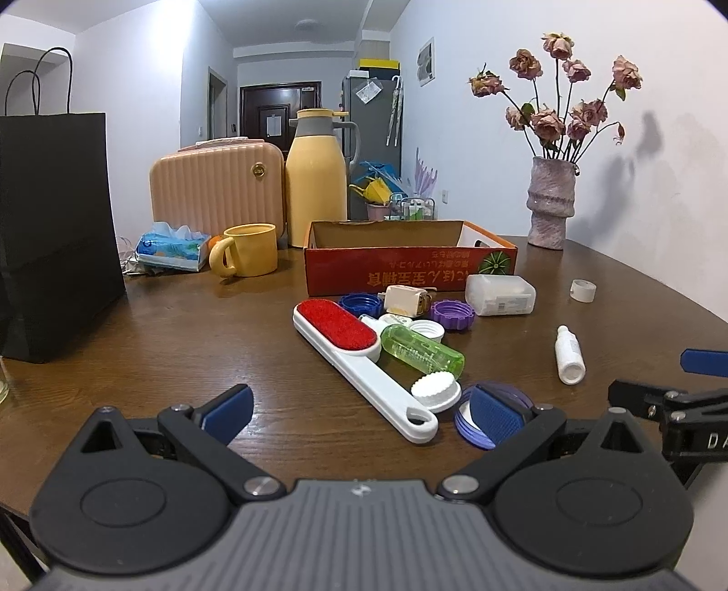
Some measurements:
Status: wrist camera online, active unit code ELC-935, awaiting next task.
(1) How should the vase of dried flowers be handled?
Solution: Gently, upright, holding the vase.
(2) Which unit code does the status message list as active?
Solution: The active unit code is ELC-935.
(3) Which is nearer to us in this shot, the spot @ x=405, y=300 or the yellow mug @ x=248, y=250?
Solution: The spot @ x=405, y=300.
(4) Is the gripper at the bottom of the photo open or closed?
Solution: It is open.
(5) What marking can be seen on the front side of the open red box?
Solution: It has upside-down Asian-style lettering and a green, spiky round design.
